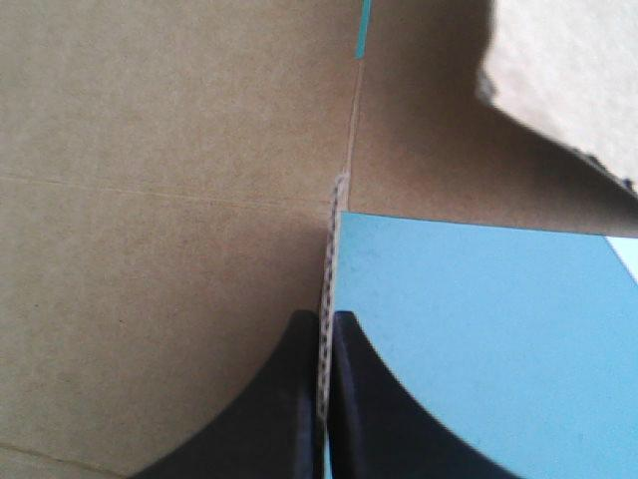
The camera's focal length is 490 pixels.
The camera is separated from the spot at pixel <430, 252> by 39.2cm.
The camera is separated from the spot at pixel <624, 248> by 42.3cm.
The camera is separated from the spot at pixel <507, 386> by 37.5cm.
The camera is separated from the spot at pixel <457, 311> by 38.2cm.
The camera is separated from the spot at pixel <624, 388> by 40.5cm.
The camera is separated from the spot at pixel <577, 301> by 41.6cm.
